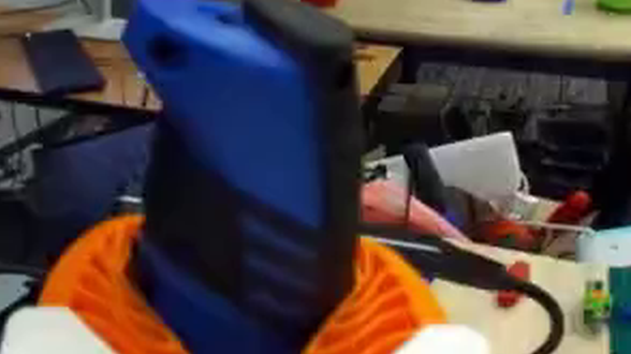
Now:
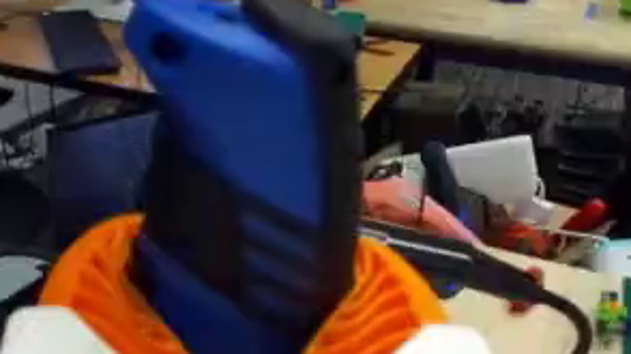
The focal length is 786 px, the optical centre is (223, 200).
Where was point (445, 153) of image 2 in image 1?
[428, 153]
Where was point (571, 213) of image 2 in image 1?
[556, 206]
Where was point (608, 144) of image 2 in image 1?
[592, 137]
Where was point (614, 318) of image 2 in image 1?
[600, 307]
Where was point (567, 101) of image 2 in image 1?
[550, 97]
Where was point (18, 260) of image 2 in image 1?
[6, 278]
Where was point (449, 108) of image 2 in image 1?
[434, 109]
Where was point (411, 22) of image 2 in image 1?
[390, 26]
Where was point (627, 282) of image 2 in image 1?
[612, 271]
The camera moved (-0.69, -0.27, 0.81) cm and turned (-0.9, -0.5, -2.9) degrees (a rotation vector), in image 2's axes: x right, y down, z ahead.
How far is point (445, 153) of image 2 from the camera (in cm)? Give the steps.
Match in image 1: (428, 153)
Lens distortion: small
Corrected for the turn = (428, 153) rotated by (0.9, 0.5, 2.9) degrees = (438, 151)
Disparity in x = 438 − 445 = -7 px, too small to triangulate
Estimated depth ≈ 110.8 cm
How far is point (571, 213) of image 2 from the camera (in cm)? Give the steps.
Match in image 1: (556, 206)
Lens distortion: small
Corrected for the turn = (556, 206) rotated by (0.9, 0.5, 2.9) degrees = (564, 211)
Disparity in x = 564 − 571 = -7 px, too small to triangulate
Estimated depth ≈ 111.8 cm
